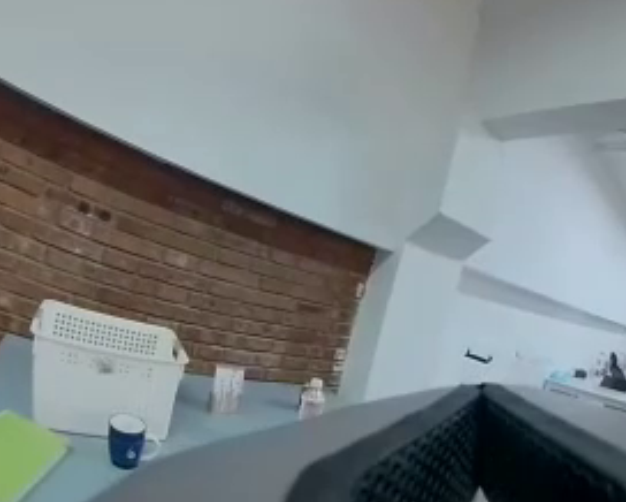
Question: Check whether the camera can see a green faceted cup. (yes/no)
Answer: No.

